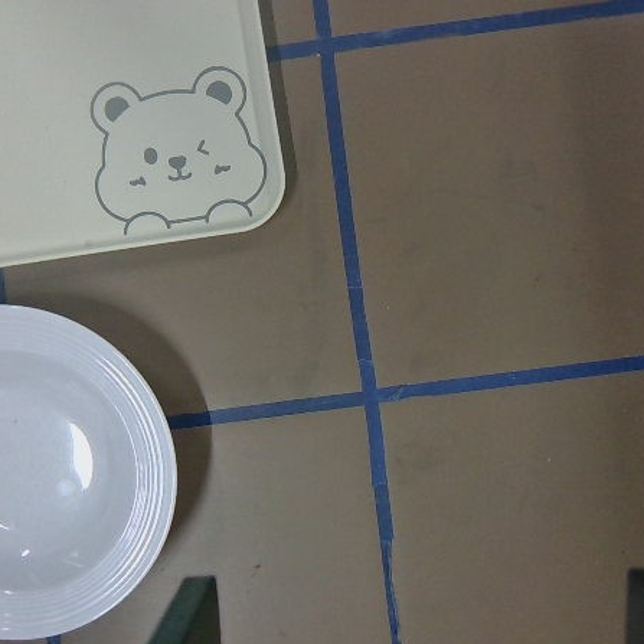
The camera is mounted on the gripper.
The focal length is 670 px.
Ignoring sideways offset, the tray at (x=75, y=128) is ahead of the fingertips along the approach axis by 12.2 in.
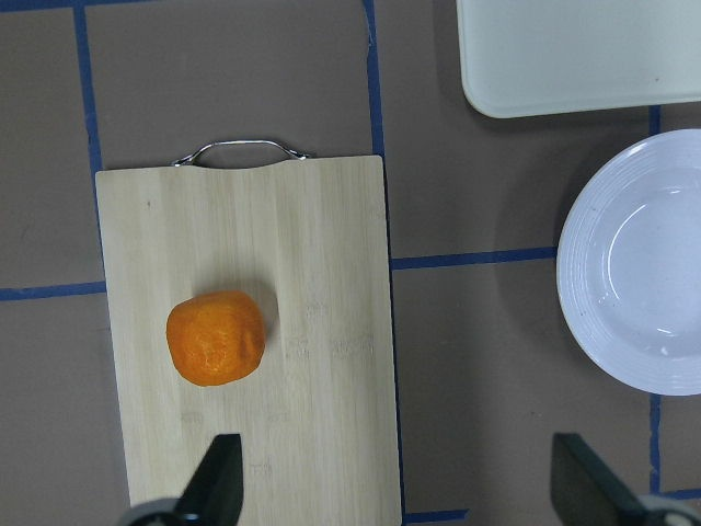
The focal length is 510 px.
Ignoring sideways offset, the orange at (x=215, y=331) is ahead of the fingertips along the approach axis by 8.5 in.
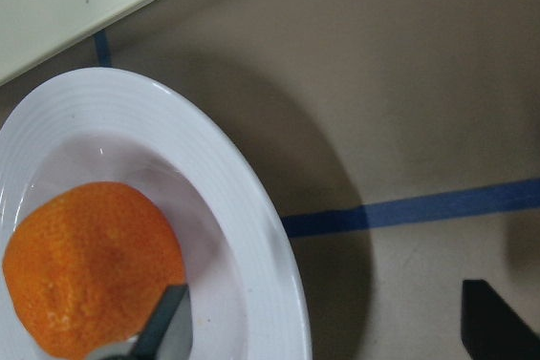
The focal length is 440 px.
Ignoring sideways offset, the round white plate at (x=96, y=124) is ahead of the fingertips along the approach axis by 2.4 in.
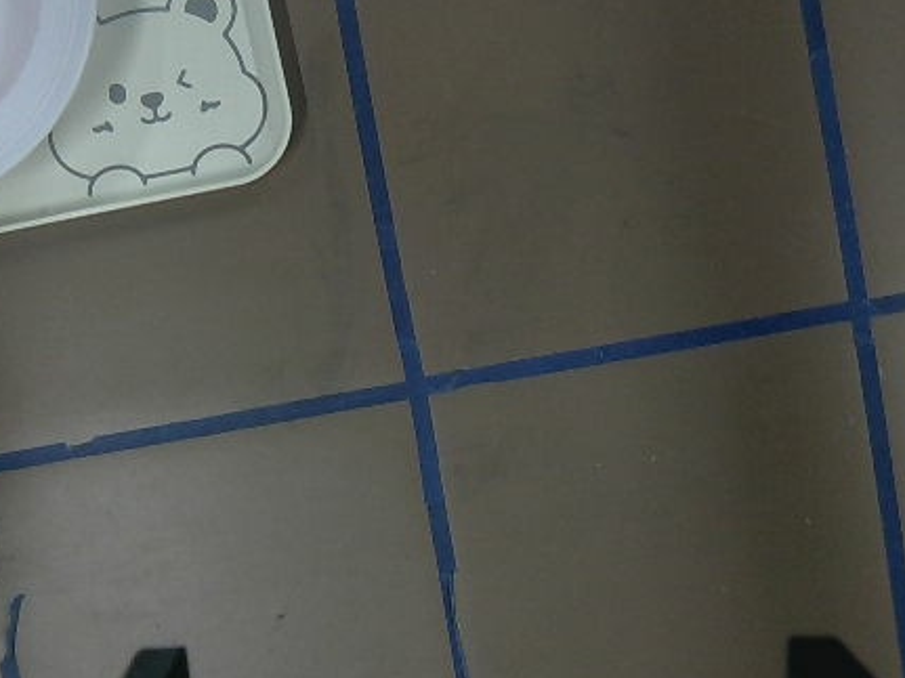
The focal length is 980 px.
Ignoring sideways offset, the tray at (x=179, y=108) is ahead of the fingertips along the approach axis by 14.4 in.
